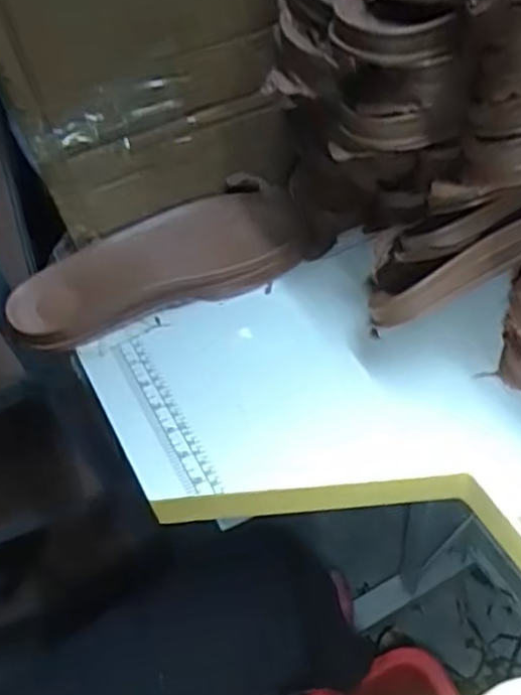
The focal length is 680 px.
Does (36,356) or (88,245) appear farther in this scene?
(36,356)

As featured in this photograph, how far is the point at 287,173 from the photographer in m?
0.68

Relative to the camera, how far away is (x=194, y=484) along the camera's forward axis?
0.49 metres

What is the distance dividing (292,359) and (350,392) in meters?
0.08

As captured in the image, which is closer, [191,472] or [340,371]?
[191,472]

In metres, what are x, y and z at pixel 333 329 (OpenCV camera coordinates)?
(0.071, -0.016, 0.661)

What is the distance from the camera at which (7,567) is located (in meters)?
1.13

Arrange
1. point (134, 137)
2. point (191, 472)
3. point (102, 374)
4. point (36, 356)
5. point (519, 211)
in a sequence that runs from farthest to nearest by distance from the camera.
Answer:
point (36, 356), point (134, 137), point (102, 374), point (191, 472), point (519, 211)

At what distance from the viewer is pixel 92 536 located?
111.4 centimetres

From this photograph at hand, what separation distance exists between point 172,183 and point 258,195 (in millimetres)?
87

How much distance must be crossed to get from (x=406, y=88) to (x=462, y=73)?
3.8 centimetres

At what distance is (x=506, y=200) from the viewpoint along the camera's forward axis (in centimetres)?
46.1

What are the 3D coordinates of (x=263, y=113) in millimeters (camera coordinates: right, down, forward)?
(6, -218, 686)

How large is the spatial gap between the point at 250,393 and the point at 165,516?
0.22 metres

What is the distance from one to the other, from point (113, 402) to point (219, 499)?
0.14 m

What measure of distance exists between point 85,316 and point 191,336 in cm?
9.2

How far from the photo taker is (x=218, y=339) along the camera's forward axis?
646 mm

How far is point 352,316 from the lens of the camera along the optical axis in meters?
0.65

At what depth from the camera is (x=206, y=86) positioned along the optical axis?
66.3 centimetres

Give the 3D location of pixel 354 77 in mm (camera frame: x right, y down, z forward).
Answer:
(62, -170, 458)

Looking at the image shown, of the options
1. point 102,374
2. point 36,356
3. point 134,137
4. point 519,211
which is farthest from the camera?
point 36,356

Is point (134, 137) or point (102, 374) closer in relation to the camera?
point (102, 374)

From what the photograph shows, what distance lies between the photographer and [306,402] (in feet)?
2.33
